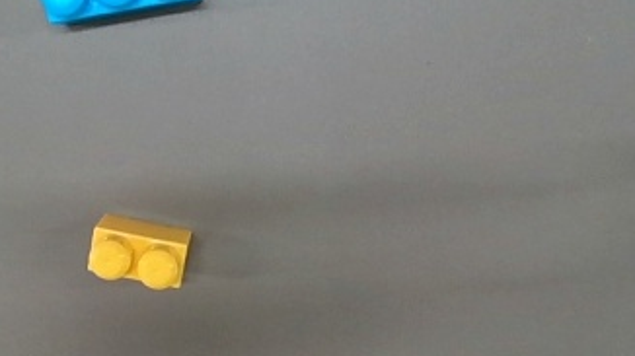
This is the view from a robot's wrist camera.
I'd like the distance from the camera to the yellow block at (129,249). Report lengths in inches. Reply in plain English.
In this image, the depth of the yellow block at (129,249) is roughly 19.5 inches.

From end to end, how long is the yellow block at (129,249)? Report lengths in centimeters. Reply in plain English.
The longest side of the yellow block at (129,249) is approximately 6.0 centimeters.

